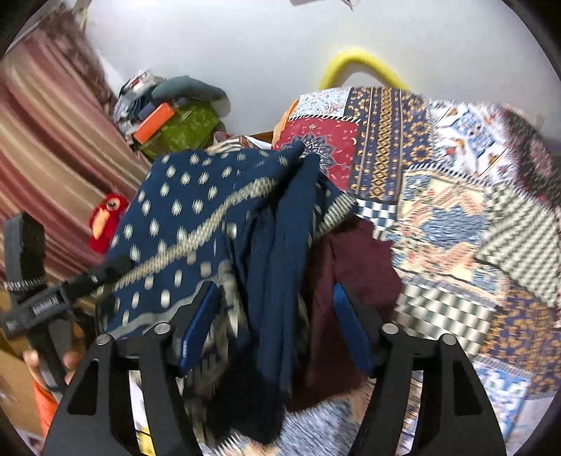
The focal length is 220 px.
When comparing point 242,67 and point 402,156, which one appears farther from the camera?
point 242,67

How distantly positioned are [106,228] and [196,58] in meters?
1.146

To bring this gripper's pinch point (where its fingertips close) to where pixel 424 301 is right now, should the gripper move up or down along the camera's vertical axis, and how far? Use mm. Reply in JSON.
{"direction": "down", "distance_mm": 44}

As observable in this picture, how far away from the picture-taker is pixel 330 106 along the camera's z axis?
0.380 metres

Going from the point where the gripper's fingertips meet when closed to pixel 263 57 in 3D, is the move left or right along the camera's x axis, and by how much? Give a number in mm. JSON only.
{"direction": "left", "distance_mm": 60}

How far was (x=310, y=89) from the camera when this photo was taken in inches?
41.52

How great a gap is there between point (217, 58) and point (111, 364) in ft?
4.847

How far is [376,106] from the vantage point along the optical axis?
353mm

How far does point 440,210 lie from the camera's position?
23.7cm

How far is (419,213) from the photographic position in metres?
0.253

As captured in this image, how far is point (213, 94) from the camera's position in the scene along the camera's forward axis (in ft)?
3.820

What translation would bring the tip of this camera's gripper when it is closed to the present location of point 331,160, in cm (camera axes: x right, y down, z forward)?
(10.0, -16.3, 22.7)

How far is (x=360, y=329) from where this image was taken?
0.073 metres

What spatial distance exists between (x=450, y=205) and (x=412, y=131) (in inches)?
6.55

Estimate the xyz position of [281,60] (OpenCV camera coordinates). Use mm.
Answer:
(43, -954, 924)

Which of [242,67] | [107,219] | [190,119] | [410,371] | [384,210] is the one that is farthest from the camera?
[190,119]

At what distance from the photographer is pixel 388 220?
0.278m

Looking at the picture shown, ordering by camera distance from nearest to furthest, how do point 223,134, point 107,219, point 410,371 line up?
point 410,371, point 107,219, point 223,134

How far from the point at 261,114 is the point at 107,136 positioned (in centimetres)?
111.7

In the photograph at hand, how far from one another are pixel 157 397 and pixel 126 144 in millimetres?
1684

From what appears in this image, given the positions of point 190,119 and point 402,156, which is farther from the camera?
point 190,119

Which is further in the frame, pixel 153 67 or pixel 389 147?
pixel 153 67

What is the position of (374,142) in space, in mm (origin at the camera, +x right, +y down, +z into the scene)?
(183, -162, 340)

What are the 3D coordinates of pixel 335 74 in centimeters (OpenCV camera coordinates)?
(32.5, -83.0, 88.4)

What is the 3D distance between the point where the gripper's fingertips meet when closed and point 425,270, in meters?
0.194

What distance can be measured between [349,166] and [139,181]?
1495 mm

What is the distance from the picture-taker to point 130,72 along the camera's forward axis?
108.7 centimetres
